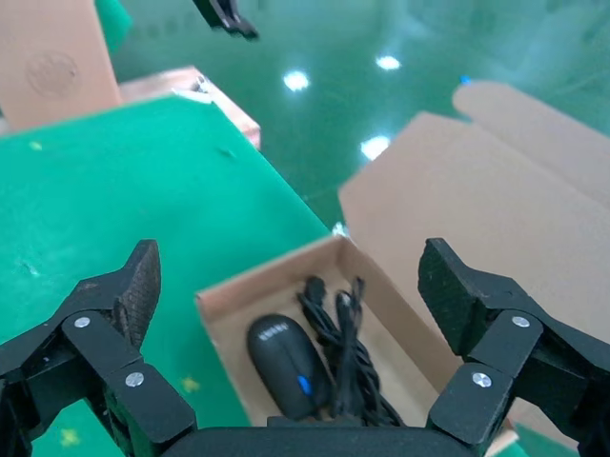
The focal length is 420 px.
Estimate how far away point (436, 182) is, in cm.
40.9
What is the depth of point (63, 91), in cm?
143.2
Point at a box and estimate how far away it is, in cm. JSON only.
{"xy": [239, 285], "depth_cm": 43.0}
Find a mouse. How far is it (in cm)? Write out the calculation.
Pixel: (284, 364)
Edge pixels: (262, 381), (317, 351)
Apparent size = sqrt((317 - 262)**2 + (381 - 351)**2) = 63 px
Actual size ~ 5.8 cm
Distance = focal length * actual size / apparent size = 420 * 5.8 / 63 = 38.7 cm
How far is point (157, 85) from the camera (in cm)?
185.1
